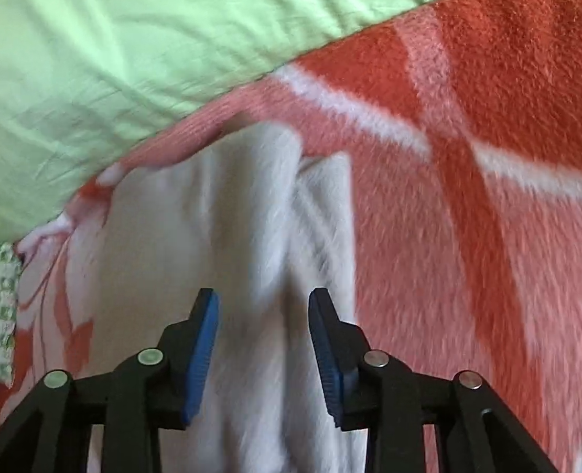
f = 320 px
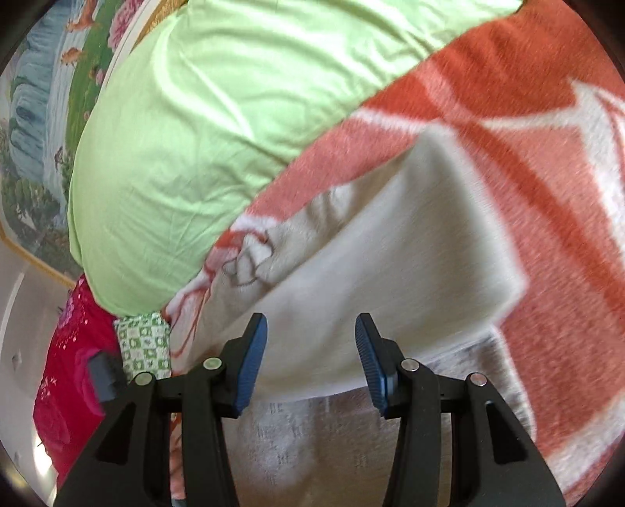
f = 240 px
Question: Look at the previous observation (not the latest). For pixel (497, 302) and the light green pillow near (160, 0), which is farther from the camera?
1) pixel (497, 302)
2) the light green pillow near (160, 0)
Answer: 2

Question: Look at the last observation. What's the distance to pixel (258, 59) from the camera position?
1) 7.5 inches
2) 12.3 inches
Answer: 1

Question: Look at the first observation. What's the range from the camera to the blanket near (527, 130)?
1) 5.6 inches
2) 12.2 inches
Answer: 1

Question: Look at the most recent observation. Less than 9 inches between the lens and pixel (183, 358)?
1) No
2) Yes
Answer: 1

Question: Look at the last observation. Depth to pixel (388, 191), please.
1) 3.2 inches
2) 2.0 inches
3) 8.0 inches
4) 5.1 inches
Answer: 3

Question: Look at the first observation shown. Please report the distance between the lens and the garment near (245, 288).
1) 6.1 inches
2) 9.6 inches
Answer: 1

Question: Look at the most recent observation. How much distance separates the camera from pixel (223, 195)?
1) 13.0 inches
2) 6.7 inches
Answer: 1

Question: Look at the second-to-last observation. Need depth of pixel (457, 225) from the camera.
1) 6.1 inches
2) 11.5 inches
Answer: 1

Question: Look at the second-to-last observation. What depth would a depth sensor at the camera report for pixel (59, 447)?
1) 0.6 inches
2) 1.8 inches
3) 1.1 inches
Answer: 2

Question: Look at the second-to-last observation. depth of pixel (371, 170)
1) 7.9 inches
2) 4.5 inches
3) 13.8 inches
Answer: 1

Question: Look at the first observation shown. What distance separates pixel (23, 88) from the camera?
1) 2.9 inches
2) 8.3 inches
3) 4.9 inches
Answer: 2

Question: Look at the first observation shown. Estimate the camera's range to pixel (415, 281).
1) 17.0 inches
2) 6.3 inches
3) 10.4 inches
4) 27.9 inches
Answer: 2

